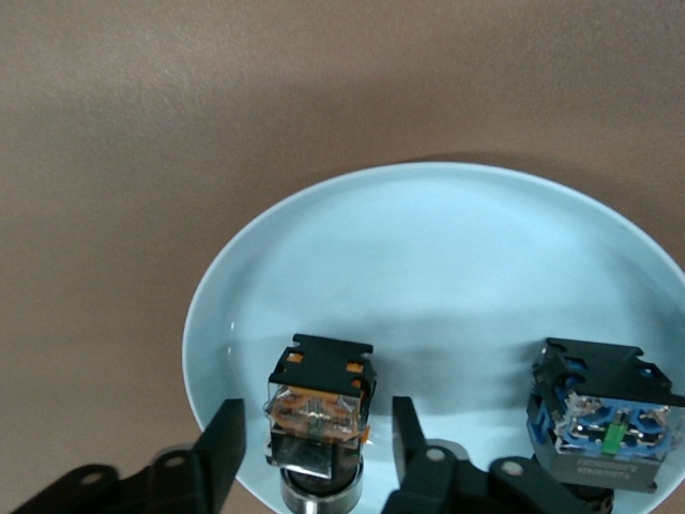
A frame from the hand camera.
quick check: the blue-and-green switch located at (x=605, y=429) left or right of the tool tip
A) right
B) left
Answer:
A
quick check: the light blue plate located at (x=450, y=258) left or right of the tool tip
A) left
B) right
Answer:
B
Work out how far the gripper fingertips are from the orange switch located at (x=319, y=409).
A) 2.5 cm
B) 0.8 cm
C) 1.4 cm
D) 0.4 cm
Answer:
A
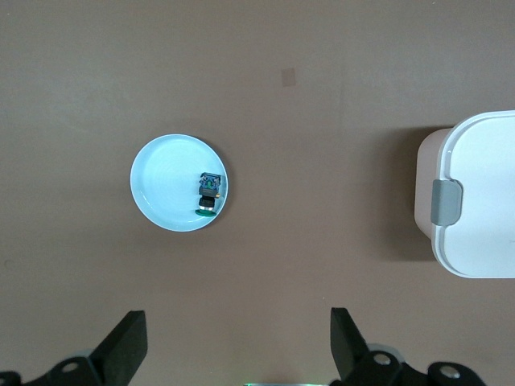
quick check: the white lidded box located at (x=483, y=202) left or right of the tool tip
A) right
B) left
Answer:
A
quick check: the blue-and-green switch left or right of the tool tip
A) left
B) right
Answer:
A
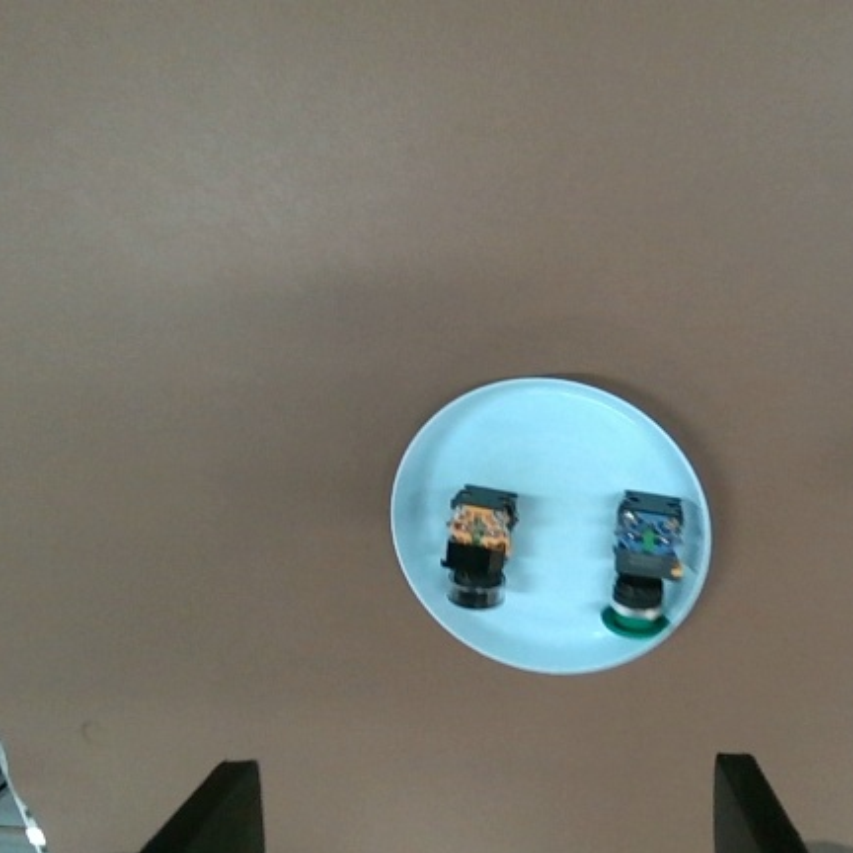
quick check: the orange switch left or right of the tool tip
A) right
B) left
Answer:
B
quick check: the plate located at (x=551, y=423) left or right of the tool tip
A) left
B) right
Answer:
B
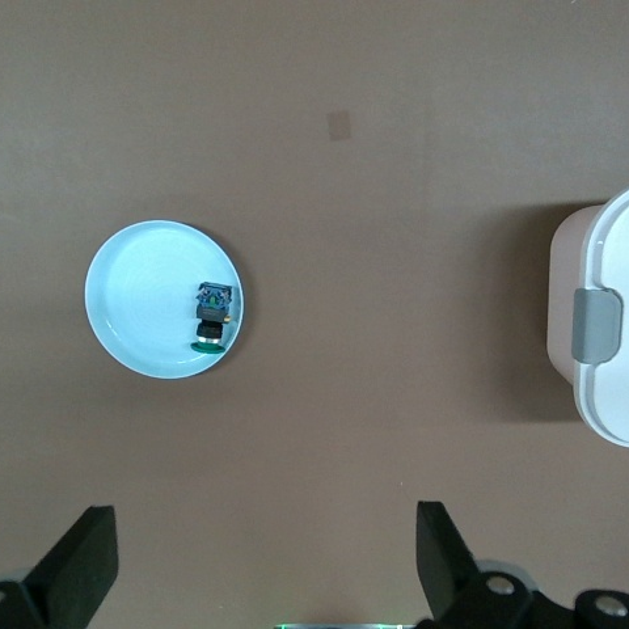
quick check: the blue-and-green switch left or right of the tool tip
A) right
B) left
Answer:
B
